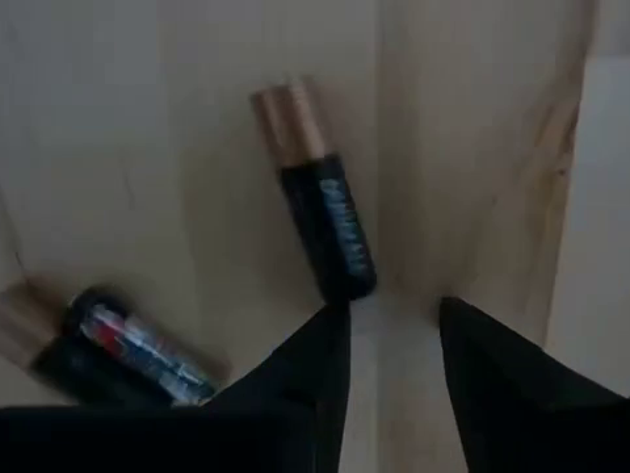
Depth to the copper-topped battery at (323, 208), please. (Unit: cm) 9.3 centimeters
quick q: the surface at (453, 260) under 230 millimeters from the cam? Yes
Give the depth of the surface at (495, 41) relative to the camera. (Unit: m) 0.089 meters
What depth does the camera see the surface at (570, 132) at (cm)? 9.3 centimeters
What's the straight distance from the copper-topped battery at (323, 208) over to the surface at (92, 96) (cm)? 5.6 centimeters
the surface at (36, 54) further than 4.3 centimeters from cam Yes
